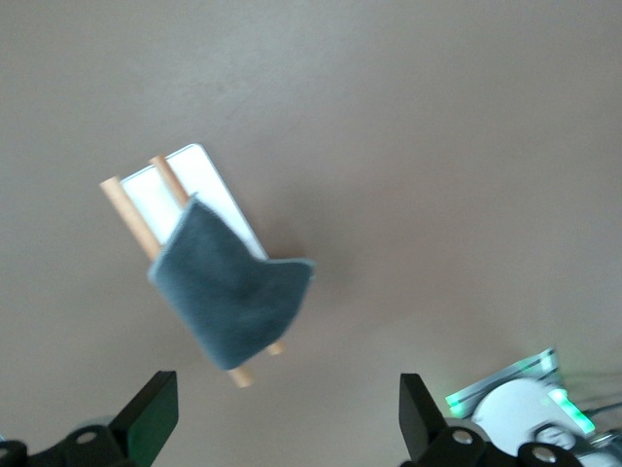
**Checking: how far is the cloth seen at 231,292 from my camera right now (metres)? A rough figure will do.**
I'd say 0.37 m.

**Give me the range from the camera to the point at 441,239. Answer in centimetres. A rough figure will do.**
Somewhere near 53 cm.

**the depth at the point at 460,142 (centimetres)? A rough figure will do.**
Close to 50 cm.

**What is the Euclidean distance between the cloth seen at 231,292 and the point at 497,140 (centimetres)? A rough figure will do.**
About 40 cm, straight-line.

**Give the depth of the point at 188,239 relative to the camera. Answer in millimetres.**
Around 347 mm.

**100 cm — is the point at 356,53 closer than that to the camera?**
Yes

